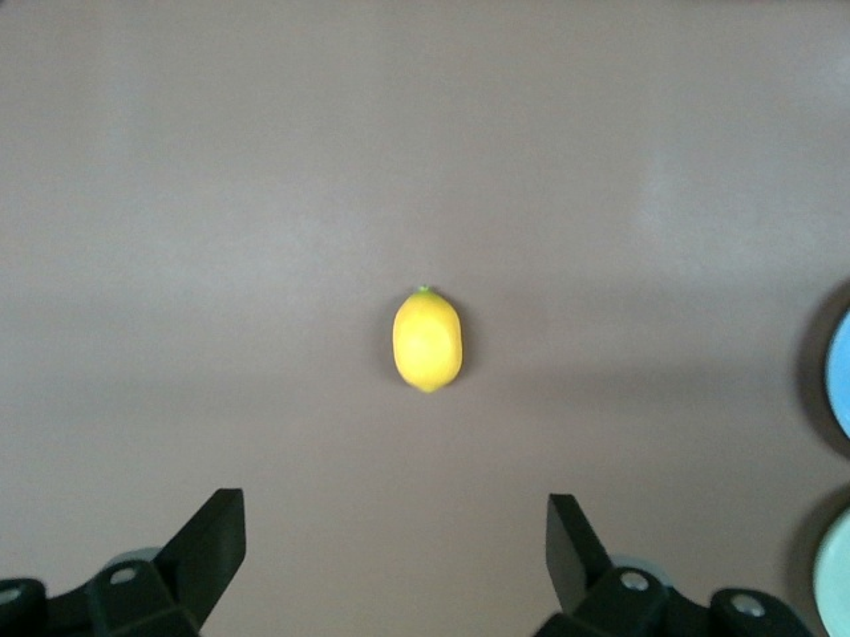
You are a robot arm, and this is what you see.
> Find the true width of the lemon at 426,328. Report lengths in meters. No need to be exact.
0.06 meters
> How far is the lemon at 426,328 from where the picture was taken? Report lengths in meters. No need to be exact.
0.44 meters
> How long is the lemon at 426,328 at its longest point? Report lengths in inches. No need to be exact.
4 inches
